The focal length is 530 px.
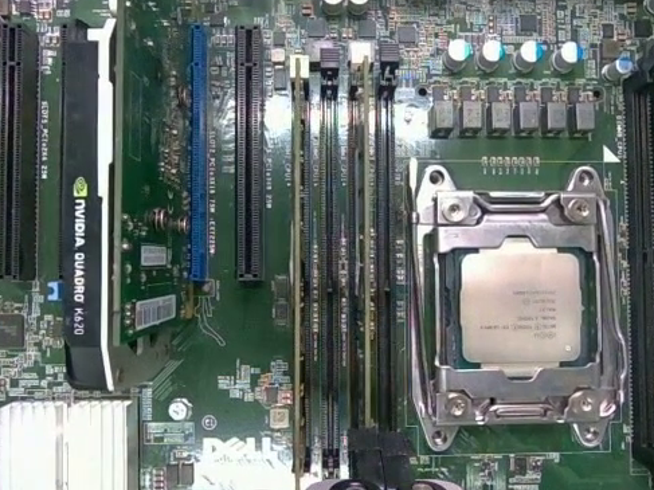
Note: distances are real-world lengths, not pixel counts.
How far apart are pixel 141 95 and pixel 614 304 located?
17.0 cm

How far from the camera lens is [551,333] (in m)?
0.18

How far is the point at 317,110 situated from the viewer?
0.632 feet

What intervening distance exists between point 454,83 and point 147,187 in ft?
0.39

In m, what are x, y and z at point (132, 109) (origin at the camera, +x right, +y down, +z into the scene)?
(-0.047, -0.033, 0.131)

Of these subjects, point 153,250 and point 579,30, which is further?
point 579,30

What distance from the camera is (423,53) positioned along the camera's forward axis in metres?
0.20

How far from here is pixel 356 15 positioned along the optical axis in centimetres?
19.7

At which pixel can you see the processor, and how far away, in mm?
(520, 309), 185 mm

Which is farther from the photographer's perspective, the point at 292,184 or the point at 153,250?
the point at 292,184

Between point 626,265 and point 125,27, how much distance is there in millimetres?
182

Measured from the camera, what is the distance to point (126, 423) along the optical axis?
0.18 meters

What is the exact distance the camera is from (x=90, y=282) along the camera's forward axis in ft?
0.40

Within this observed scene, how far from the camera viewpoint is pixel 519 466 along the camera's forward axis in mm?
189

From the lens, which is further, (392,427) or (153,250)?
(392,427)

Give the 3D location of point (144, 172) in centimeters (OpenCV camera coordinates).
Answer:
(-4.7, -1.9, 13.8)

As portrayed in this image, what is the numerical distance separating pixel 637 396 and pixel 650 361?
1.4 centimetres

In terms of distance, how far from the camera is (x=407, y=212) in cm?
19.3
